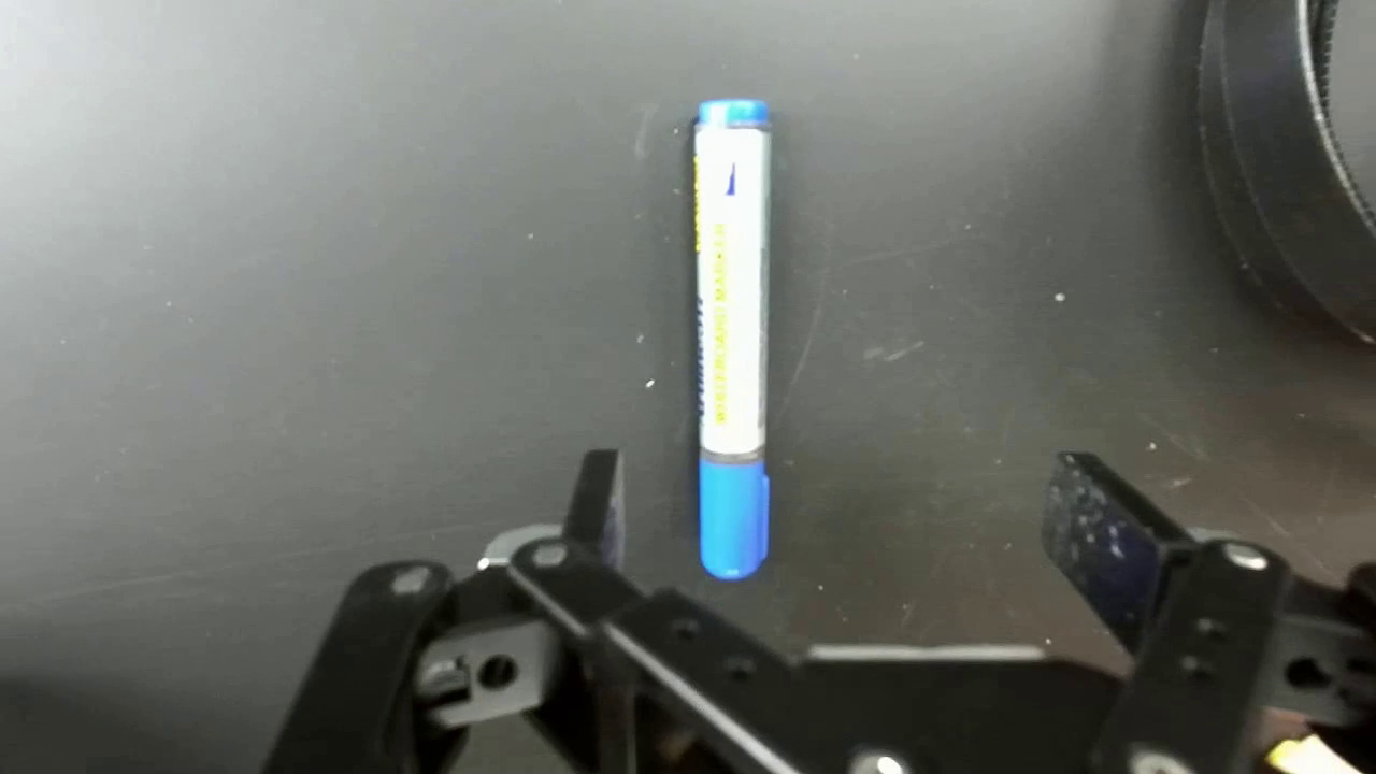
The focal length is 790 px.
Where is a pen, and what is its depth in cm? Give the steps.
Position in the image: (732, 313)
Edge pixels: (732, 100), (732, 579)
Size in pixels = 579 - 100 = 479 px
Real size ≈ 13.0 cm
Depth = focal length · real size / size in pixels = 790 · 13.0 / 479 = 21.4 cm
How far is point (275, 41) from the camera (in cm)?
18.9
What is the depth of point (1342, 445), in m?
0.254
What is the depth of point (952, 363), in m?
0.231
